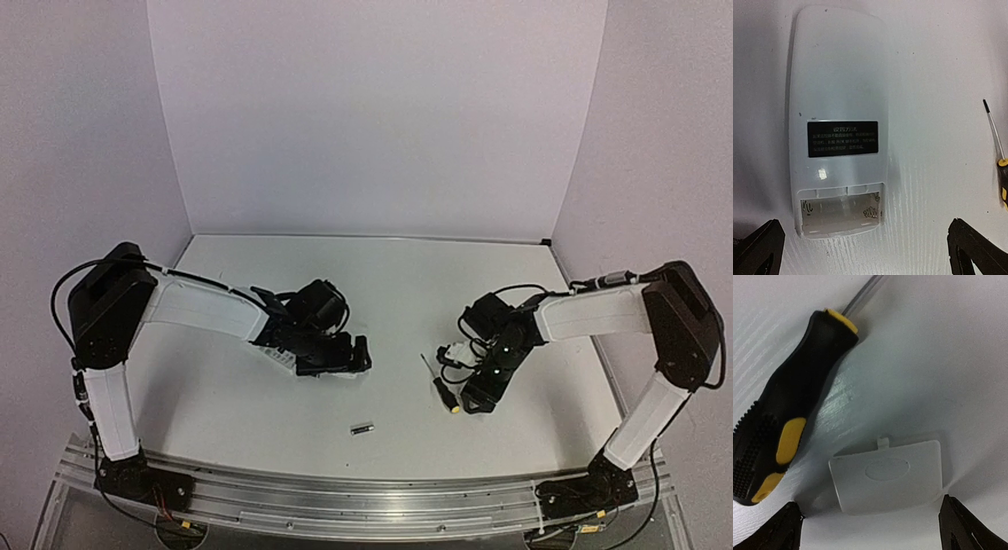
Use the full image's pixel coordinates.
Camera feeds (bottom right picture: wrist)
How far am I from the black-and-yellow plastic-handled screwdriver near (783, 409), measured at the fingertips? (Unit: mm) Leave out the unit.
69
